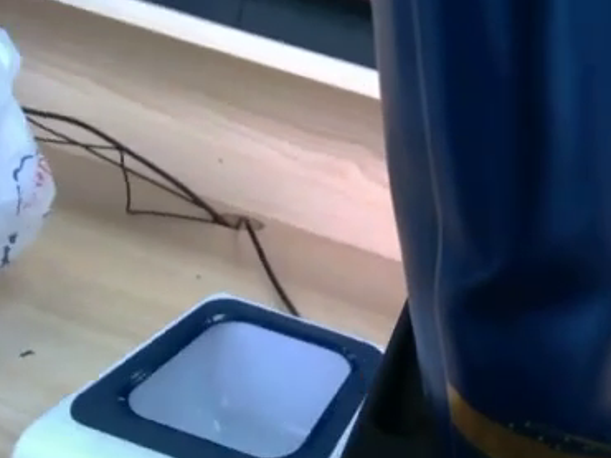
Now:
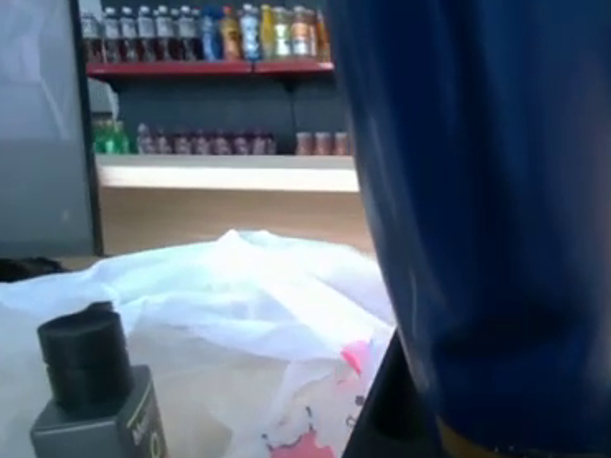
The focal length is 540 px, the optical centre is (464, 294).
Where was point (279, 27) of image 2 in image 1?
out of view
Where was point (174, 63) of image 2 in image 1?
out of view
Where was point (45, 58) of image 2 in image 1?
out of view
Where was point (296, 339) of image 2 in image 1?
out of view
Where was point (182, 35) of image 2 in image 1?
out of view
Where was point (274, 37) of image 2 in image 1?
out of view
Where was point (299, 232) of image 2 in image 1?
[80, 66]
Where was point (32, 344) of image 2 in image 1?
out of view
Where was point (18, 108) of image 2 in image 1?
out of view
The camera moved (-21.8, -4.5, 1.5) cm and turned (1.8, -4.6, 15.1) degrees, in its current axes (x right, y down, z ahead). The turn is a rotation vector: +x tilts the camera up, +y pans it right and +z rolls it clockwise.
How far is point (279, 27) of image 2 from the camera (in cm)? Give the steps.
In image 1: out of view, so can't triangulate
Depth ≈ 153.1 cm
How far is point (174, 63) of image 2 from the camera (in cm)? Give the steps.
In image 1: out of view, so can't triangulate
Depth ≈ 149.9 cm
